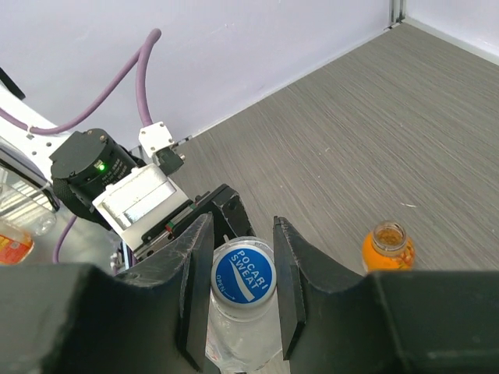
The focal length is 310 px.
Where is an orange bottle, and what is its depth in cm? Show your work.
Pixel: (387, 248)
Edges: (363, 247), (412, 244)
Apparent size = √((412 − 363)² + (247 − 244)²) = 49 px
Actual size ≈ 5.8 cm
Distance = focal length × actual size ÷ apparent size = 310 × 5.8 ÷ 49 = 36.7 cm
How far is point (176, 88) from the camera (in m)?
0.733
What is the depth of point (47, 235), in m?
0.723
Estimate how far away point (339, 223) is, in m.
0.505
